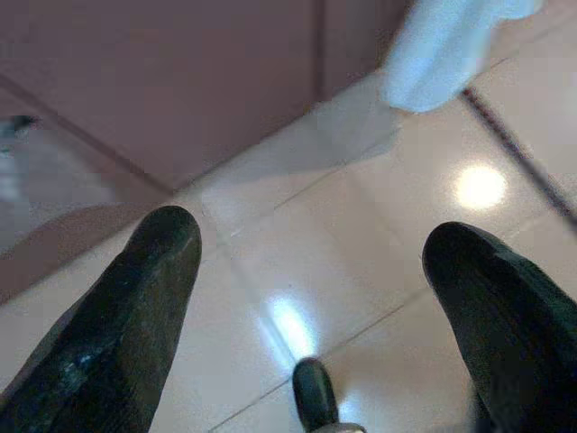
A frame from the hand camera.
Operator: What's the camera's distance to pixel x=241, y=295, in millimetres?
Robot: Pixel x=241, y=295 sits about 728mm away.
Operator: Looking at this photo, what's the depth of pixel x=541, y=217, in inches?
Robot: Close to 27.8in.
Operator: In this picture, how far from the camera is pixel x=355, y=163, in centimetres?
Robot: I'd estimate 76.1cm.
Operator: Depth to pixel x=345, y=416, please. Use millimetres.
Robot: Pixel x=345, y=416 sits about 679mm away.
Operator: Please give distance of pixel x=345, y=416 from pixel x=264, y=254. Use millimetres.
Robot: I'd say 340mm.
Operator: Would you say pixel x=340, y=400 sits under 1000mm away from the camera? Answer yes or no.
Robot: Yes
